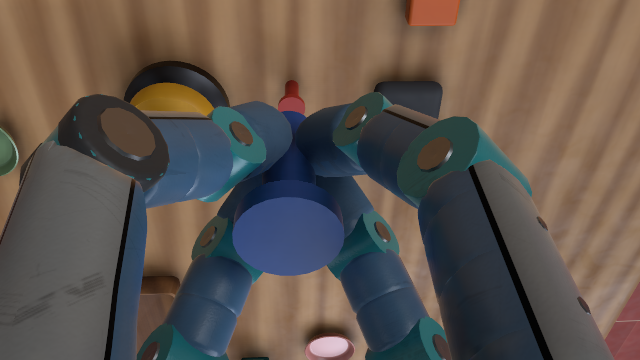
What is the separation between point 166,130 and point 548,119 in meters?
0.466

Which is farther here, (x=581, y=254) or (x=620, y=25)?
(x=581, y=254)

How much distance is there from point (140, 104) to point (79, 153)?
363mm

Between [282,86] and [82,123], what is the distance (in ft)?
1.277

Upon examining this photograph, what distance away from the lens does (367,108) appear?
0.101 meters

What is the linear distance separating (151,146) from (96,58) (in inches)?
15.71

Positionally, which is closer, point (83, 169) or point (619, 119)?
point (83, 169)

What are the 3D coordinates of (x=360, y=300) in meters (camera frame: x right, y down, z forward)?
(0.009, 0.026, 0.113)

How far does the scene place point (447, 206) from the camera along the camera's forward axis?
0.222 feet

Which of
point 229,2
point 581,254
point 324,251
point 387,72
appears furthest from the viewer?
point 581,254

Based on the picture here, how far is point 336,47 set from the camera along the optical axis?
1.404ft

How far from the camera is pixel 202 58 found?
430 mm

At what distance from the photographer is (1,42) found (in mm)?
415

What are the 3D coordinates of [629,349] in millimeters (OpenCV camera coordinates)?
(1276, 699, 2139)

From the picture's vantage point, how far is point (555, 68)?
447mm

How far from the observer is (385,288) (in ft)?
0.366

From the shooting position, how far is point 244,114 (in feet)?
0.338

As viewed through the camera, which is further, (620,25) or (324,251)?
(620,25)

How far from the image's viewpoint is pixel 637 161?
0.515 metres

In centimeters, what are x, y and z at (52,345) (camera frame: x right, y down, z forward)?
(-2.4, 1.5, 4.7)

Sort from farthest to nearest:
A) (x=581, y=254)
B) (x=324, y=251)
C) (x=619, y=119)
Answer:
(x=581, y=254) > (x=619, y=119) > (x=324, y=251)

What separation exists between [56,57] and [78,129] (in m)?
0.414

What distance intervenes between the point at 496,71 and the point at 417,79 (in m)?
0.068
